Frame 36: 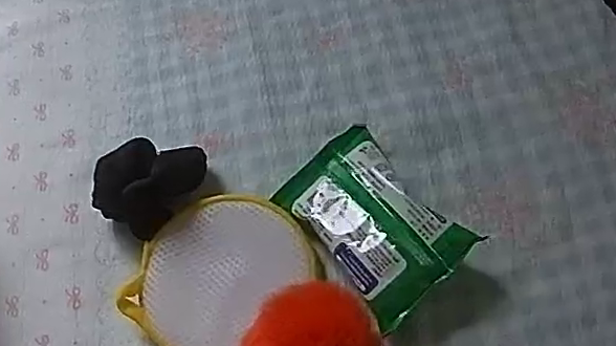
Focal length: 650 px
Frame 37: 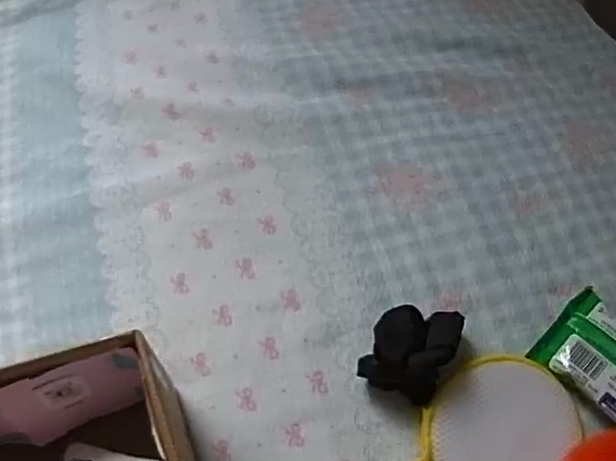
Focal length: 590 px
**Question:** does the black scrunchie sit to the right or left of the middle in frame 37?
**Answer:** Right.

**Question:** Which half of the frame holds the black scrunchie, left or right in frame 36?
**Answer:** Left.

